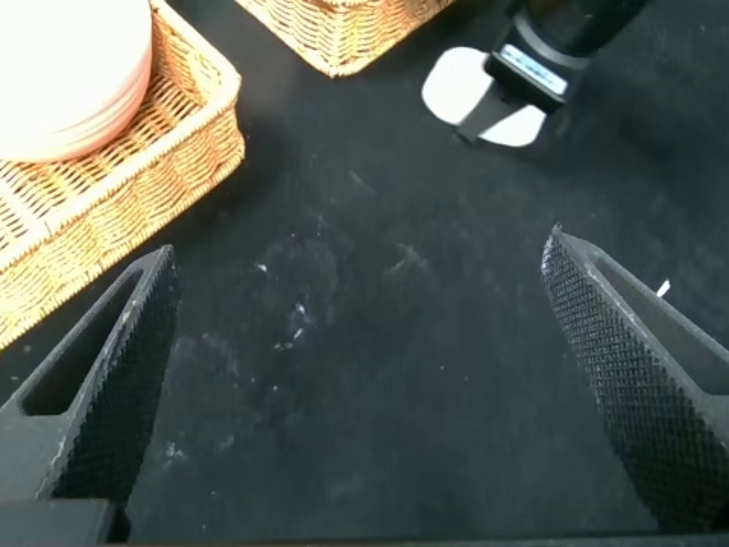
1. Tell me the distance from the camera to the point at column 176, row 395.
Around 27.1 centimeters.
2. is the point at column 690, row 452 closer than 18 centimeters to the camera
Answer yes or no.
yes
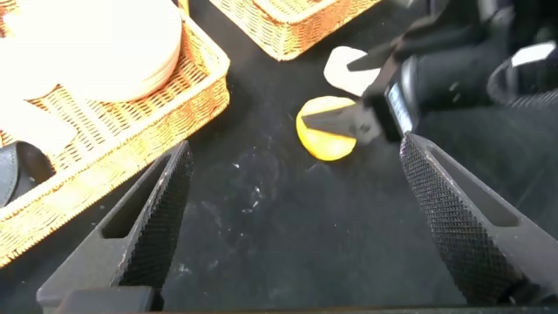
3. Tell me the distance from the camera to the point at column 248, row 280.
Around 27.1 centimeters.
4. is the point at column 452, row 194 closer than 4 centimeters to the camera
Answer yes or no.
no
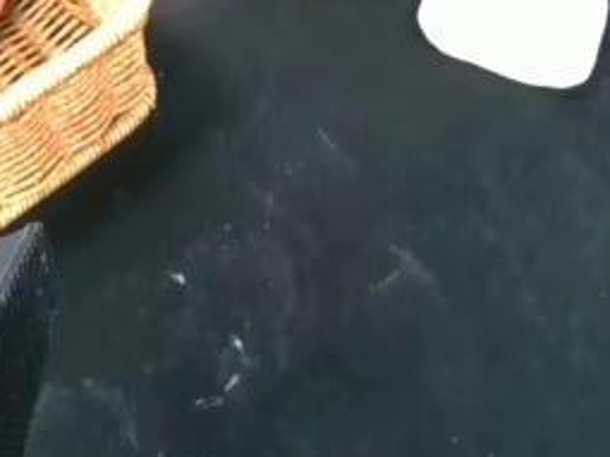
5. Tell me the distance from the camera to the point at column 424, row 187.
Around 35.0 centimeters.
6. is the point at column 460, row 173 closer than 60 centimeters to the camera
Answer yes or no.
yes
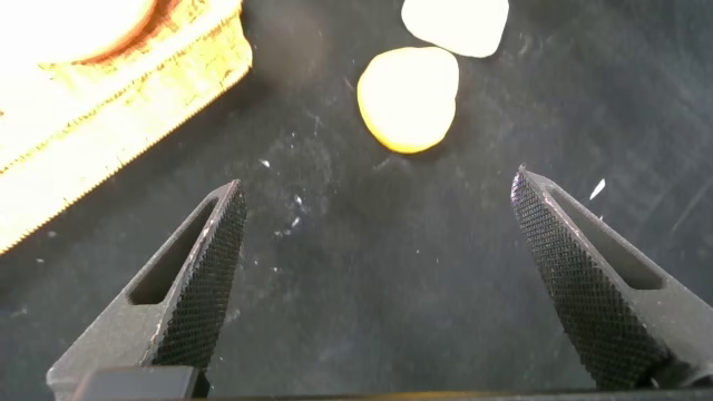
7. Tell me the distance from the camera to the point at column 74, row 309.
Around 22.1 centimeters.
8. is the point at column 295, row 349 closer than 10 centimeters to the camera
Answer yes or no.
no
